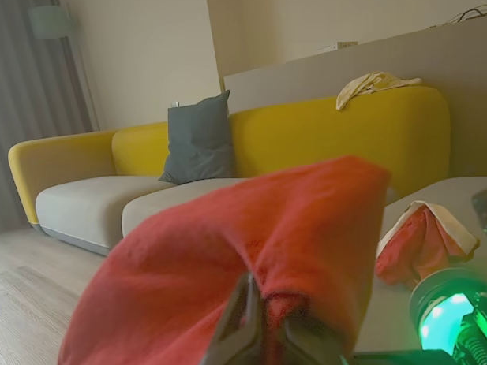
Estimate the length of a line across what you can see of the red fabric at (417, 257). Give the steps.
Real span: about 10.9 cm
Edge pixels: (389, 284), (445, 231)
Span in pixels = sqrt((445 - 389)^2 + (284 - 231)^2) = 77 px
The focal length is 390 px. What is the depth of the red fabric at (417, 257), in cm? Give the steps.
Depth = focal length * real span / span in pixels = 390 * 10.9 / 77 = 55.2 cm
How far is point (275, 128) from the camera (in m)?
1.708
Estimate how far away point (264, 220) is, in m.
0.107
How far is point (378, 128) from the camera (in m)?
1.385
